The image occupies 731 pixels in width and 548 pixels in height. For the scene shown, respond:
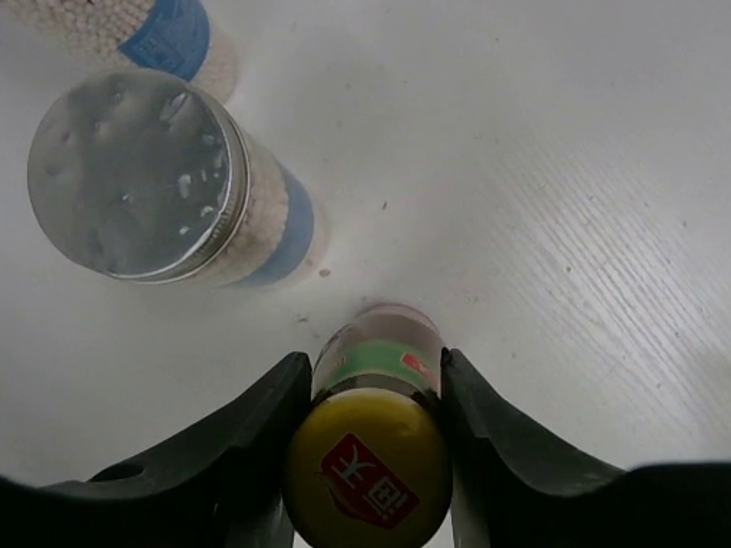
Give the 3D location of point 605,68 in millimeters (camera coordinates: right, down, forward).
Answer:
(123, -106, 285)

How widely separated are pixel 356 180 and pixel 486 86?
0.271 ft

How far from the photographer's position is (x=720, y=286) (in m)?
0.276

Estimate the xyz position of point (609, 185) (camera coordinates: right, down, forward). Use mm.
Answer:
(125, -45, 283)

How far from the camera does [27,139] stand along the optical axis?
0.314 metres

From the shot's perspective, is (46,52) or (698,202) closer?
(698,202)

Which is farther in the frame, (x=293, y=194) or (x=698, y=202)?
(x=698, y=202)

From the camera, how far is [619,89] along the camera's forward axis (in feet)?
0.933

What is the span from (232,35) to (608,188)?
21.2cm

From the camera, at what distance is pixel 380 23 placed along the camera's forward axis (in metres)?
0.298

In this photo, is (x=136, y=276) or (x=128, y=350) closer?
(x=136, y=276)

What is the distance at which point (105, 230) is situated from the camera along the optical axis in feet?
0.501

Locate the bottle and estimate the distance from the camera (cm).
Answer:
(366, 481), 10.0 cm

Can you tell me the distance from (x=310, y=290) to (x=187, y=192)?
0.491 ft

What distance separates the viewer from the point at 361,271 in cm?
29.5

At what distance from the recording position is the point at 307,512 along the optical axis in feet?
0.332

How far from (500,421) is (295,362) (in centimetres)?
5.8

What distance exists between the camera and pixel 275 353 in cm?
29.8
